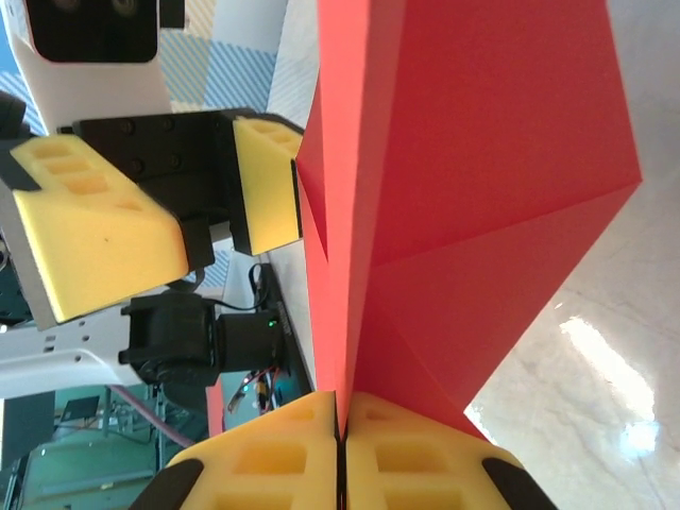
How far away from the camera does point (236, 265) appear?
2.161 feet

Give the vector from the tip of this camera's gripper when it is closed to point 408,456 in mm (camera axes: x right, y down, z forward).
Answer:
(11, -1, -23)

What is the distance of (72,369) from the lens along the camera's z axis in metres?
0.355

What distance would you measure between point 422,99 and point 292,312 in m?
0.382

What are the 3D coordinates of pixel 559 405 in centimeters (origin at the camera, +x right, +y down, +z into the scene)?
(8.4, 5.6, 15.5)

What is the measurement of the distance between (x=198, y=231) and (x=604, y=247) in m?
0.157

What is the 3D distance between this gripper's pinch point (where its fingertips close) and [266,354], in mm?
352

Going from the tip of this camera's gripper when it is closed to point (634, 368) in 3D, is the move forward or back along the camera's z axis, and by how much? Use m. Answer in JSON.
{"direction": "forward", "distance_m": 0.039}

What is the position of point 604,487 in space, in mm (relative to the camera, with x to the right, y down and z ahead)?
(91, 78, 139)

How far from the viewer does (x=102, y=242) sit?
9.6 cm

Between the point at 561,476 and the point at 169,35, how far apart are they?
0.571m

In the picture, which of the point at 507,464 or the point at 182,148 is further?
the point at 182,148

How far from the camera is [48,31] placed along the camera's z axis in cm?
13.2

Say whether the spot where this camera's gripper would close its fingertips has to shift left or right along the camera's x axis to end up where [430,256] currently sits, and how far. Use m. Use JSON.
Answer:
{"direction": "right", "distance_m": 0.017}

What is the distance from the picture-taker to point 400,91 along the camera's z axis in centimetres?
7.0

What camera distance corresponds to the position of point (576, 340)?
0.491 feet

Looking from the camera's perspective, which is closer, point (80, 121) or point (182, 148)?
point (80, 121)

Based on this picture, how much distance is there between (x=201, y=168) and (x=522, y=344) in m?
0.153

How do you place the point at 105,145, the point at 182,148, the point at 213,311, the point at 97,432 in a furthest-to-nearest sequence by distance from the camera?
1. the point at 97,432
2. the point at 213,311
3. the point at 182,148
4. the point at 105,145

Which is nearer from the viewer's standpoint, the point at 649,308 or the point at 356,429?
the point at 356,429

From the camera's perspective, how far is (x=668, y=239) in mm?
123

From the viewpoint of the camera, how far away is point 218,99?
22.28 inches

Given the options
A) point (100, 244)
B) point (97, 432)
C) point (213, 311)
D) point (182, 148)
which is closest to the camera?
point (100, 244)

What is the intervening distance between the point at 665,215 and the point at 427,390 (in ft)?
0.323

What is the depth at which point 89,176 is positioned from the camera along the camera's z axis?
10.5cm

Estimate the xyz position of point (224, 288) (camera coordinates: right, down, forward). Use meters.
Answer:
(-0.184, 0.054, 0.698)

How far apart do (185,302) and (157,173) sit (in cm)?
25.7
